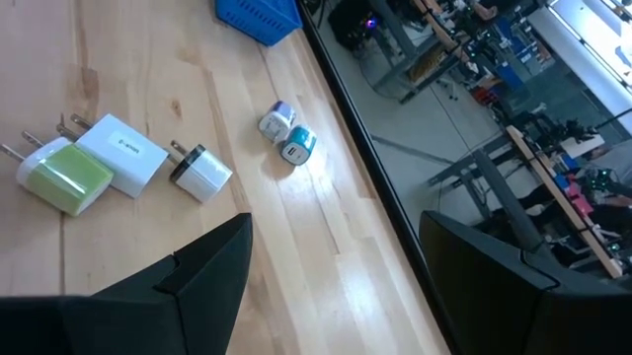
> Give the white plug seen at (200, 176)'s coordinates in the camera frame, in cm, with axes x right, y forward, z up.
[-8.3, 23.6, -0.1]
